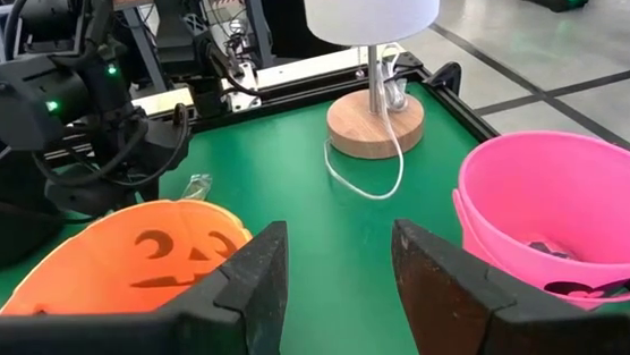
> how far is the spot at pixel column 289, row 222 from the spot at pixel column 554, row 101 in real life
About 207 cm apart.
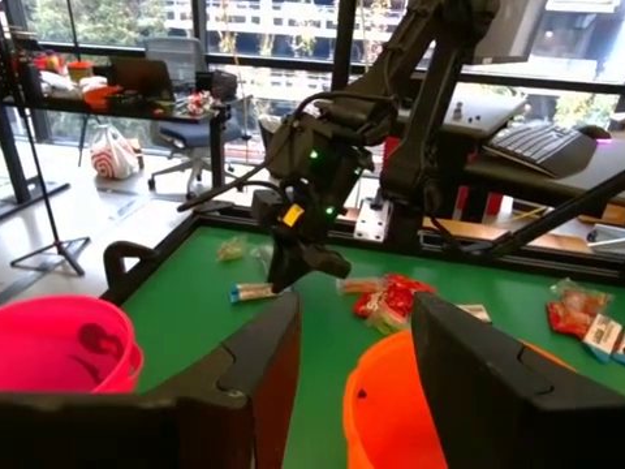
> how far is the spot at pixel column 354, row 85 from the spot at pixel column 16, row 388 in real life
About 47 cm apart.
